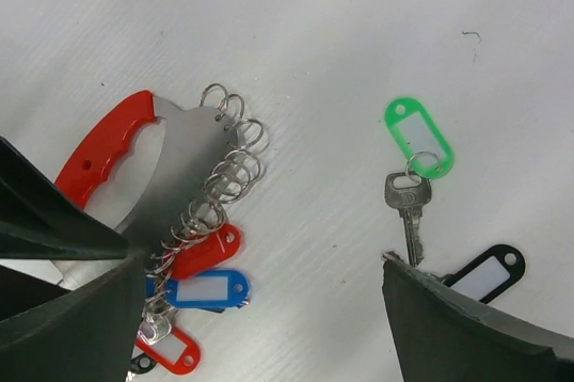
Would the green-tagged key at (x=429, y=155) be on the left or right hand side of a person facing the camera head-on?
A. left
B. right
A
A guess about which side of the red handle at (x=88, y=169) the green-tagged key at (x=429, y=155) is on turned out correct. Which side was guessed, left or right?
A. left
B. right
B
When the red-tagged key at (x=220, y=247) and the red handle at (x=88, y=169) are slid together sideways, which edge of the red-tagged key at (x=220, y=247) makes contact, right or left?
A. left
B. right
A
Suppose the wrist-camera picture is spun 180 degrees. Of the red-tagged key at (x=220, y=247) or the green-tagged key at (x=429, y=155), which ends up closer to the image's top?
A. the red-tagged key
B. the green-tagged key
A
